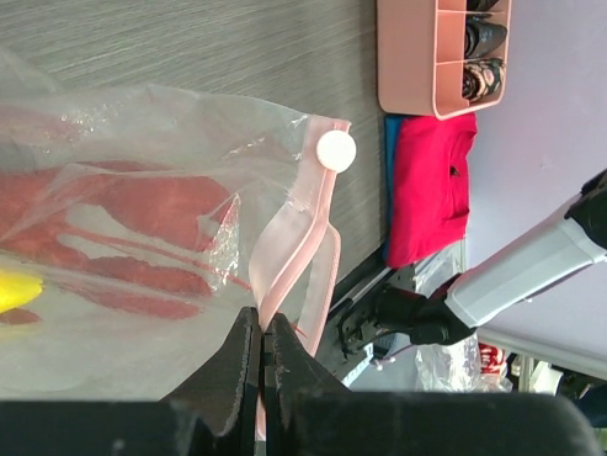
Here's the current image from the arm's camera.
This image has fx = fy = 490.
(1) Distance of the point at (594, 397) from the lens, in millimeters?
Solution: 1456 mm
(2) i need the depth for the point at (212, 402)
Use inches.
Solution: 3.0 in
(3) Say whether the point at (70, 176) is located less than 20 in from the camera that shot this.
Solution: Yes
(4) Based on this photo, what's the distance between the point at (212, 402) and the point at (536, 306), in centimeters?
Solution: 96.1 cm
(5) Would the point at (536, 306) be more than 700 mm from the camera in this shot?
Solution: Yes
